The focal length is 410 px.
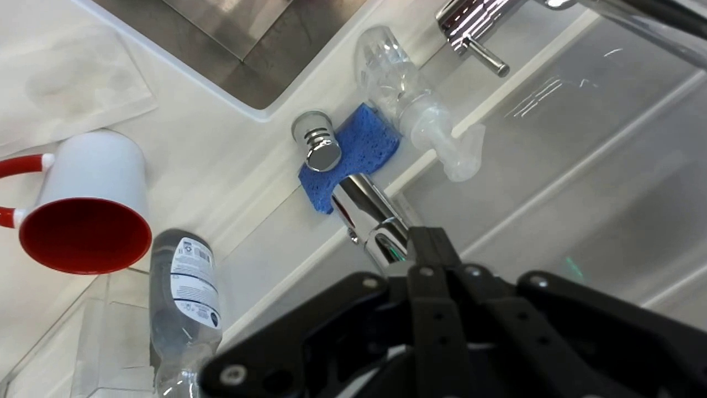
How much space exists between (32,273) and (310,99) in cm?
38.0

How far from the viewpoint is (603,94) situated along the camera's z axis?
1.063ft

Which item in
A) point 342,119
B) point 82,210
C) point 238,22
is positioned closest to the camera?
point 82,210

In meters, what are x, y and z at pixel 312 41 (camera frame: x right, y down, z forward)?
(-0.049, -0.177, 0.448)

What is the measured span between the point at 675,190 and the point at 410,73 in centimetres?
21.8

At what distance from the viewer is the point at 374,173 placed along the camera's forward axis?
1.413 feet

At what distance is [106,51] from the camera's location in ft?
1.097

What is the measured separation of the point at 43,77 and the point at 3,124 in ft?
0.192

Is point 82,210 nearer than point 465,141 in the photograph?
No

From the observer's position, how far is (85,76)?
0.340m

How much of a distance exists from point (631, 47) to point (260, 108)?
348 mm

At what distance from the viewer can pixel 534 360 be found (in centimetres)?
8.2

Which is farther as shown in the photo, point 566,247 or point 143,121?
point 143,121

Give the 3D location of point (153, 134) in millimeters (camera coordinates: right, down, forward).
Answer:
(-200, -67, 401)

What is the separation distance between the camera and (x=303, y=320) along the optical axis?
102 millimetres

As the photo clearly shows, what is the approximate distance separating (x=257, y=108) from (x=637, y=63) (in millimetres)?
352

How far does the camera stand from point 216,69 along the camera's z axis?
0.465 m

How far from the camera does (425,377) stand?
0.075 metres

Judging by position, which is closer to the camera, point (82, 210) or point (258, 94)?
point (82, 210)

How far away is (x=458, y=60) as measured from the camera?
407 mm

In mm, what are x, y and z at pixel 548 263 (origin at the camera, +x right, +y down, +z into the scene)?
(142, 45, 300)

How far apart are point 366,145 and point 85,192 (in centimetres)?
25.1

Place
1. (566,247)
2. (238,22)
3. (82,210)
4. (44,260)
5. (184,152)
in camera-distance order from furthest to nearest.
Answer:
(238,22), (184,152), (82,210), (44,260), (566,247)
